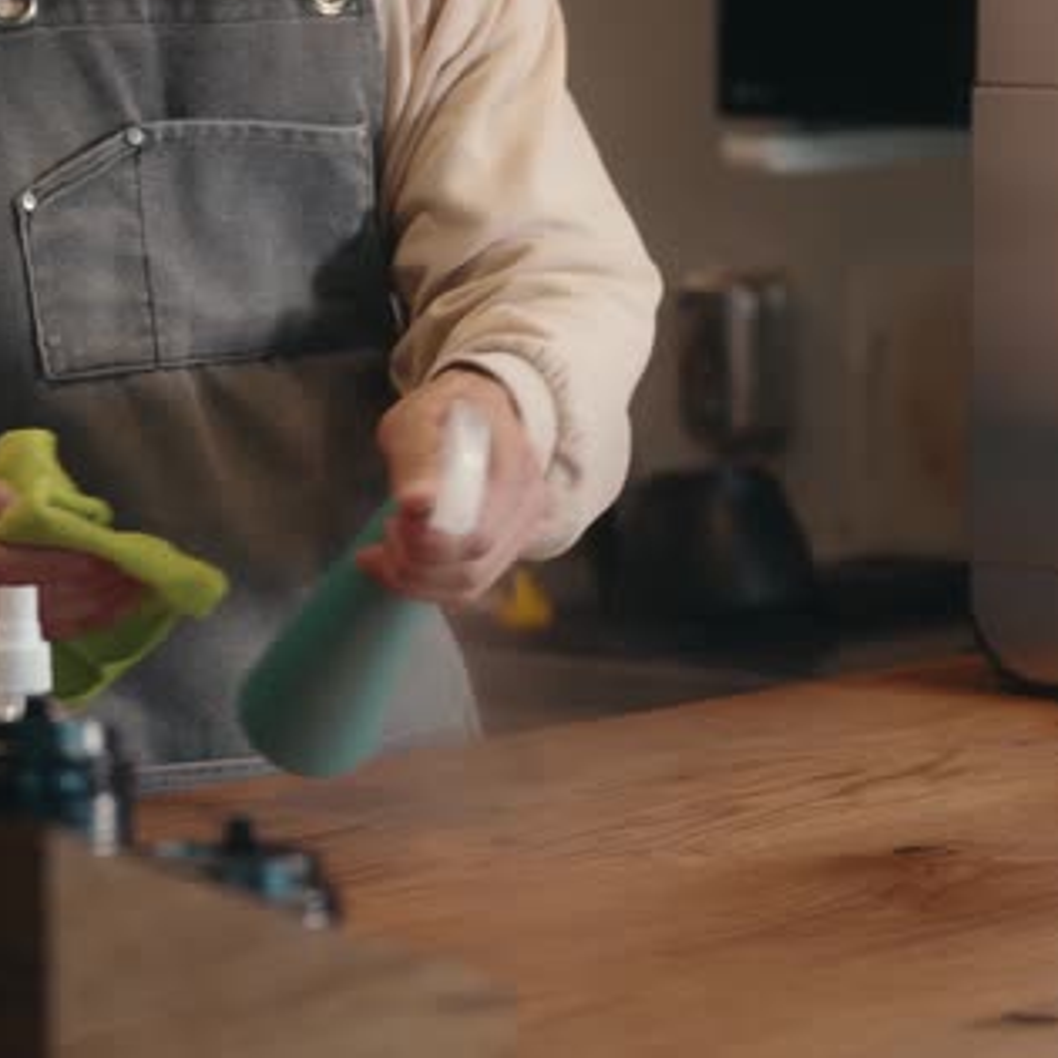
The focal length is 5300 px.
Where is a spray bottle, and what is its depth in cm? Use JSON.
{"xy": [354, 633], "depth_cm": 265.6}
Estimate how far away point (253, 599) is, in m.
3.19
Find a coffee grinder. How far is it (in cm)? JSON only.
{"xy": [737, 485], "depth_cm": 473.0}
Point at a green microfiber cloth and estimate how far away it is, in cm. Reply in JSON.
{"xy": [95, 535], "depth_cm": 273.1}
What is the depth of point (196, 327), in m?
3.17
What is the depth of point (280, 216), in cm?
319.1
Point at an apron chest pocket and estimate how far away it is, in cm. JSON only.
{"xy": [203, 246], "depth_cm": 318.5}
